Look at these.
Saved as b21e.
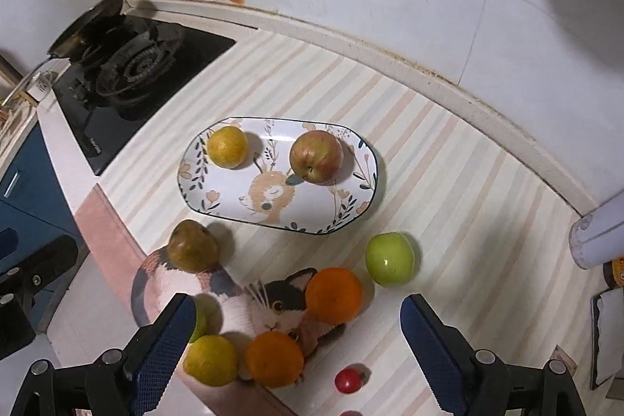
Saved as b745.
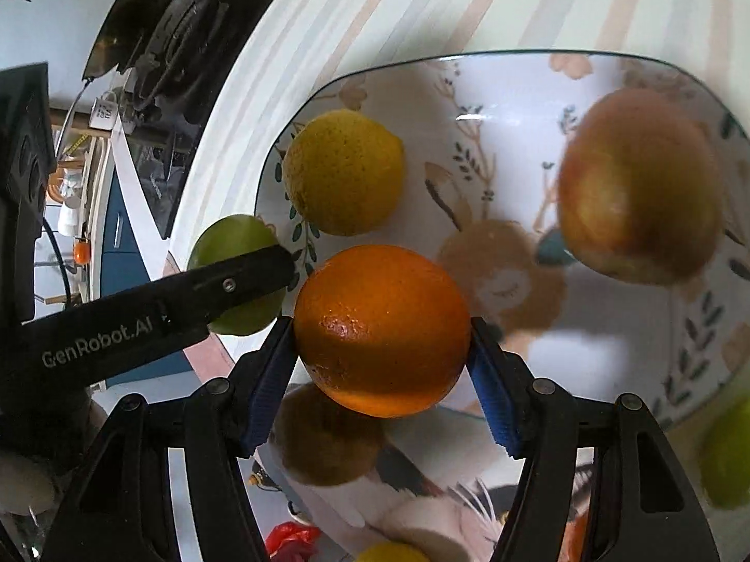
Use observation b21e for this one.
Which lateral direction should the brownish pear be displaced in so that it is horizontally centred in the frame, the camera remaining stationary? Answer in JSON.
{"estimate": "right"}
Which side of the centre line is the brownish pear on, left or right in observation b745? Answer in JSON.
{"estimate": "right"}
